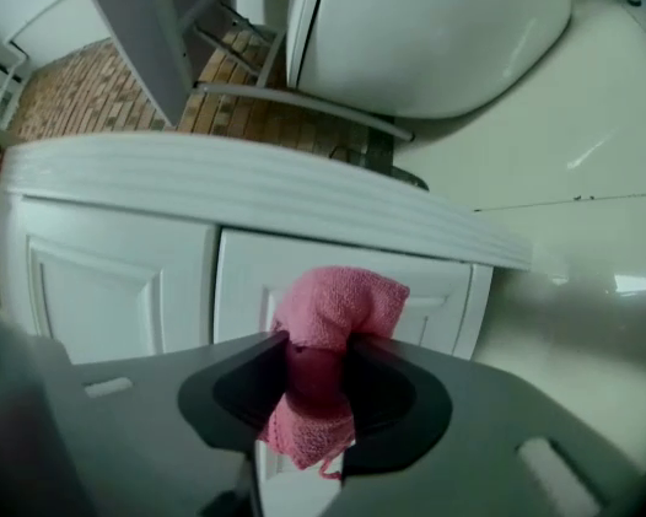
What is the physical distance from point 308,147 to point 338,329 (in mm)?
636

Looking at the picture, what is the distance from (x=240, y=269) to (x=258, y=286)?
0.050ft

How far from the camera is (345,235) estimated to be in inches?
4.68

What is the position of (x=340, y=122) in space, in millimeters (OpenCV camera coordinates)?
(71, -505, 586)

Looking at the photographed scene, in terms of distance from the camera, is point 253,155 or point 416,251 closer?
point 253,155

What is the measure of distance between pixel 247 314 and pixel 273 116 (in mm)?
678

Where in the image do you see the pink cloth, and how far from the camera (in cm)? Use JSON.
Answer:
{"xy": [330, 342], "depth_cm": 9.1}

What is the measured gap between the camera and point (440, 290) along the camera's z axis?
0.150 m

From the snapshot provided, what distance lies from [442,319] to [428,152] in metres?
0.520

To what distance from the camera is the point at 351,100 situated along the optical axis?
33.5 cm

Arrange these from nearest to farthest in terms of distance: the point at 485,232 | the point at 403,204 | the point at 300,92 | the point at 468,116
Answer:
the point at 403,204 → the point at 485,232 → the point at 468,116 → the point at 300,92

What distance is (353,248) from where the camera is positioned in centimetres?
12.3

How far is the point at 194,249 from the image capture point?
0.312 feet

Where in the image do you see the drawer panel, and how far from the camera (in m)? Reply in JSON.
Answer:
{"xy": [436, 286], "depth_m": 0.148}

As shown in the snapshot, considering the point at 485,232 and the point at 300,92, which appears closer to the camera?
the point at 485,232

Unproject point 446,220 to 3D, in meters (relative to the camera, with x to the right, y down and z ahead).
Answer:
(0.108, -0.031, 0.144)

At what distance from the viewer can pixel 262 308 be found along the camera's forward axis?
110 mm

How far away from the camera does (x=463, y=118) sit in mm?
326

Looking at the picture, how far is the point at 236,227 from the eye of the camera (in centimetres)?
10.3
